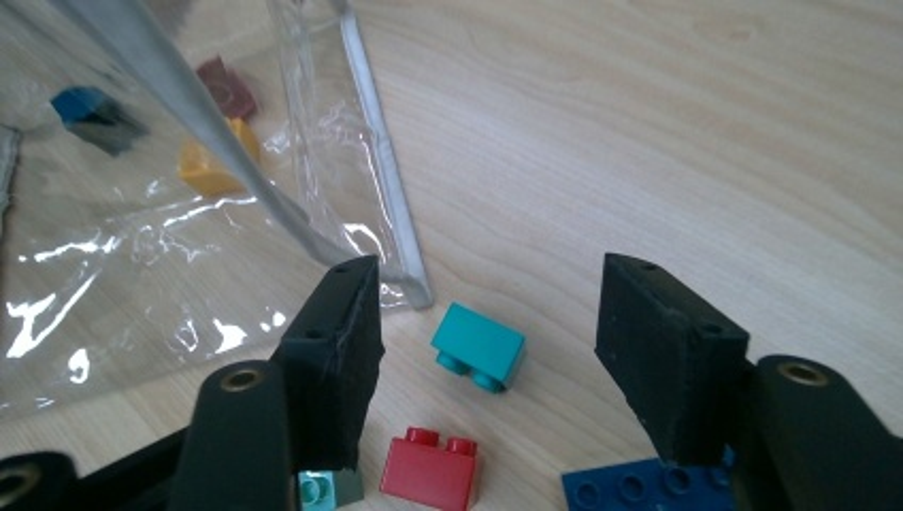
Q1. In a horizontally flipped copy of this photo, which side would the dark blue square toy block near column 94, row 120 be on compared with the teal block near column 478, row 345, right or left?
(A) right
(B) left
A1. A

Q2. If the camera image were flipped horizontally, on which side of the dark blue square toy block near column 94, row 120 would the teal block near column 478, row 345 appear, left or right?
(A) left
(B) right
A2. A

Q3. Moving the dark blue square toy block near column 94, row 120 and the red block near column 427, row 473 only sideways so that one eclipses the other as seen from the camera, which does the eclipsing, the dark blue square toy block near column 94, row 120 or the red block near column 427, row 473?
(A) the dark blue square toy block
(B) the red block
A3. B

